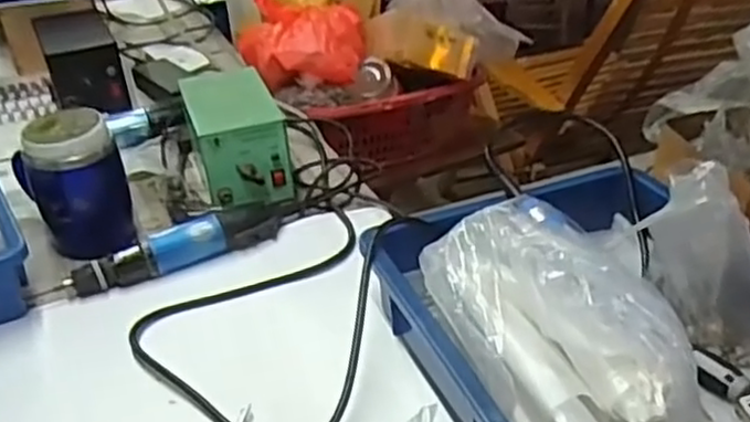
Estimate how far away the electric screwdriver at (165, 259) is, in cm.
74.6
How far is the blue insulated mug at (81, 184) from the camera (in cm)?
77.3
